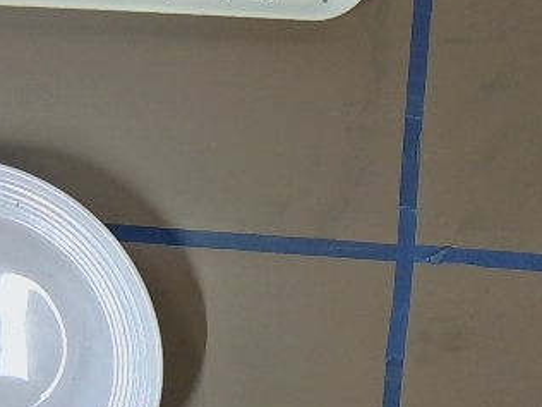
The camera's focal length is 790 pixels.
The distance between the lens and the point at <54, 241> is 17.3 in.
From the lens, the point at <107, 19> is about 17.6 in away.
The distance between the lens and the point at <383, 26> is 16.8 in.
The point at <55, 303> sits 18.3 in from the camera.
